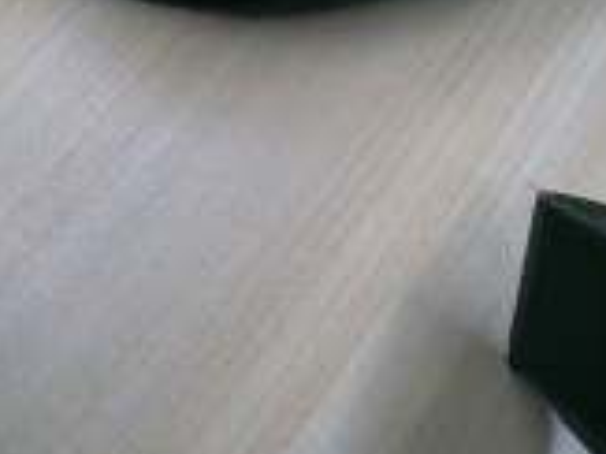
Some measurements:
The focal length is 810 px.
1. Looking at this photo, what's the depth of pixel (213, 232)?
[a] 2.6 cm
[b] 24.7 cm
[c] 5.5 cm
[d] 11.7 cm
[d] 11.7 cm
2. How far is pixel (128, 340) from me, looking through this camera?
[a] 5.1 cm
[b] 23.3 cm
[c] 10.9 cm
[c] 10.9 cm
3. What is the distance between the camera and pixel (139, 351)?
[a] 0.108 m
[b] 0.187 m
[a] 0.108 m
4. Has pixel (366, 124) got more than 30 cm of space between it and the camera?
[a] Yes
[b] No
[b] No
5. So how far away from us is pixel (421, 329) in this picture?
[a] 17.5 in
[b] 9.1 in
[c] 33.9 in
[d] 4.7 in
[d] 4.7 in
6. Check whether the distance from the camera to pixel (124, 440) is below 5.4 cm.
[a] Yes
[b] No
[b] No
